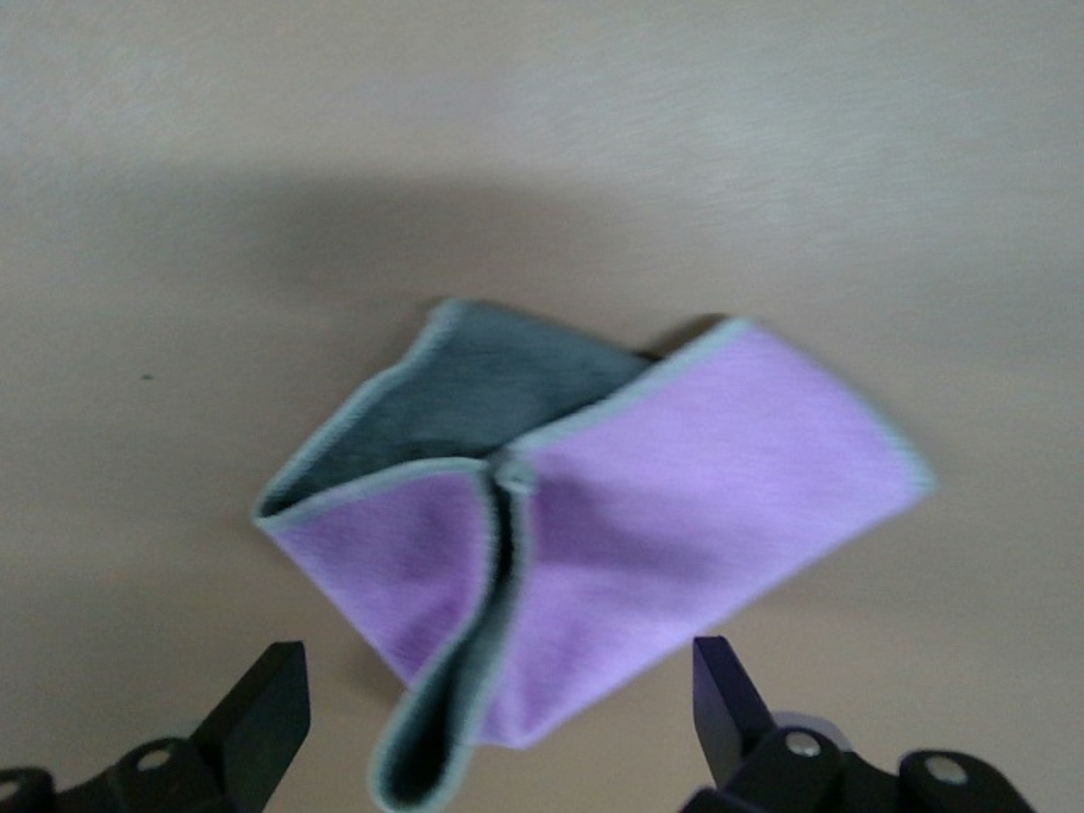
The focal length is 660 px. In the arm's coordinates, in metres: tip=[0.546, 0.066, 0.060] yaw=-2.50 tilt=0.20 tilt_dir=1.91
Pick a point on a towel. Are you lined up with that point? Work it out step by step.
Towel: pixel (536, 507)
Spot straight below the gripper: (517, 561)
Gap right in the image ≈ 0.006 m
Gap up in the image ≈ 0.016 m
Image right, in the arm's axes = (cos(yaw), sin(yaw)) = (cos(-2.50), sin(-2.50)) = (-0.801, -0.598)
Image up, in the arm's axes = (-sin(yaw), cos(yaw)) = (0.598, -0.801)
Move = gap right * image right + gap up * image up = 0.006 * (-0.801, -0.598) + 0.016 * (0.598, -0.801) = (0.005, -0.016) m
Target = tip + move = (0.546, 0.066) + (0.005, -0.016) = (0.551, 0.050) m
Distance to move = sqrt(0.005^2 + (-0.016)^2) = 0.017 m
Lined up (within 0.02 m)? 0.017 < 0.02, so yes
